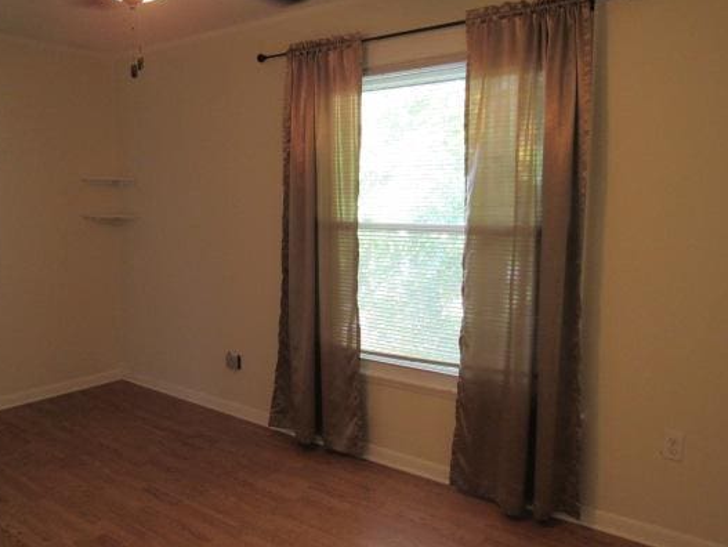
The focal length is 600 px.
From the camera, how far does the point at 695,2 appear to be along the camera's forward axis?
235 centimetres

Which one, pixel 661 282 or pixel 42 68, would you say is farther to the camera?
pixel 42 68

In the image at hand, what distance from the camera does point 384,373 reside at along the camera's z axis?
3266 millimetres

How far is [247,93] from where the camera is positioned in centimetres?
374

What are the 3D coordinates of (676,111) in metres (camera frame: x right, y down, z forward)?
(1.21, -0.63, 2.41)

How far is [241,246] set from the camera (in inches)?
153

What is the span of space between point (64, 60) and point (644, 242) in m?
3.95

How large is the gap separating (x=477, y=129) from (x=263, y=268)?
166cm

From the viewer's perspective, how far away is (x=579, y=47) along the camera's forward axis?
8.19ft

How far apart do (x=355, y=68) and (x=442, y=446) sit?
2002 mm

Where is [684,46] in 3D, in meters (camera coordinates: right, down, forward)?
(1.22, -0.87, 2.38)

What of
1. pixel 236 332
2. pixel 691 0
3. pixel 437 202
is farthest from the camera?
pixel 236 332

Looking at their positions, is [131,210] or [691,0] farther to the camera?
[131,210]

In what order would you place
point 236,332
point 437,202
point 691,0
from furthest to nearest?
1. point 236,332
2. point 437,202
3. point 691,0

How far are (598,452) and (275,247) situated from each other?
2099mm

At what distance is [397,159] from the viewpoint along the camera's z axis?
3.20 metres

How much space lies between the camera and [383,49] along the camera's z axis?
3.12 metres

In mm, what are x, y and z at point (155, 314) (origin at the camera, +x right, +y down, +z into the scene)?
(-1586, 310, 4489)

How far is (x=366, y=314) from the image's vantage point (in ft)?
11.0

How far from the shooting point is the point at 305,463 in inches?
130

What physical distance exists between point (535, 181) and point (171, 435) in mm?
2583

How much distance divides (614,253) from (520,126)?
0.67 meters

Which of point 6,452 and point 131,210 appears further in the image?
point 131,210
